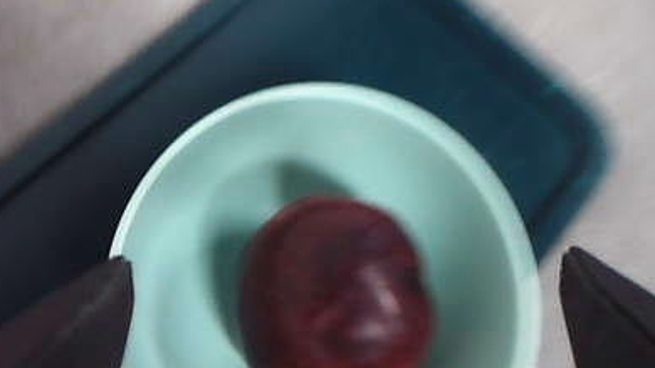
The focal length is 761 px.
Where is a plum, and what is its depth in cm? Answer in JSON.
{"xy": [333, 301], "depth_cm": 21.3}
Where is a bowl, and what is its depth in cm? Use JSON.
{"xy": [177, 192], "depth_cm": 23.6}
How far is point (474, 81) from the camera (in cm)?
31.3
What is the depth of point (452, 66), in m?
0.314
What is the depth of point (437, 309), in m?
0.248
